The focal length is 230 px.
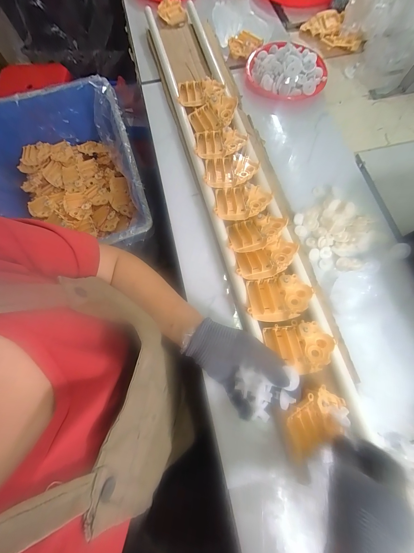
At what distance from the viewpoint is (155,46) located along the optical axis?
581 millimetres

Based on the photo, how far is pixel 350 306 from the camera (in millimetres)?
397

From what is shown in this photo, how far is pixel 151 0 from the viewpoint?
26.27 inches

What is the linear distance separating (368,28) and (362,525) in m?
0.955

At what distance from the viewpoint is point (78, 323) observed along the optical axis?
0.207m

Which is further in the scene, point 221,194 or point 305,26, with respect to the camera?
point 305,26

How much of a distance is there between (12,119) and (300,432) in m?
1.054

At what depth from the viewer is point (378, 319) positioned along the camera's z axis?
15.49 inches

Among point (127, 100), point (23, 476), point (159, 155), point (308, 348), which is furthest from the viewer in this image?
point (127, 100)

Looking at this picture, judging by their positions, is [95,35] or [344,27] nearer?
[344,27]

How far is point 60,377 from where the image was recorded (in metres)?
0.183

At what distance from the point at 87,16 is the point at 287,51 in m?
1.069

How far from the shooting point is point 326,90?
0.557 metres

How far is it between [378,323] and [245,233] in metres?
0.267

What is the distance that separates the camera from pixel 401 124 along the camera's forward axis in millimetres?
539

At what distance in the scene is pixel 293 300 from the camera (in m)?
0.365

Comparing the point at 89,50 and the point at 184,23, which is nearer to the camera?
the point at 184,23

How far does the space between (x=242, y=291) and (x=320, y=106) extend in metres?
0.493

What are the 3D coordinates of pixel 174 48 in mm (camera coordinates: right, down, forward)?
(-92, -604, 599)

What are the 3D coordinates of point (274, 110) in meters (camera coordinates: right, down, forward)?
(0.151, -0.379, 0.532)

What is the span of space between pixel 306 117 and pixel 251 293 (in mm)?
440

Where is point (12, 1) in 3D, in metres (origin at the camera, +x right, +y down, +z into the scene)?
(-0.849, -1.188, 0.933)

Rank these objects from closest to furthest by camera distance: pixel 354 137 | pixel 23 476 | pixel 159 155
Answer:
pixel 23 476 < pixel 159 155 < pixel 354 137
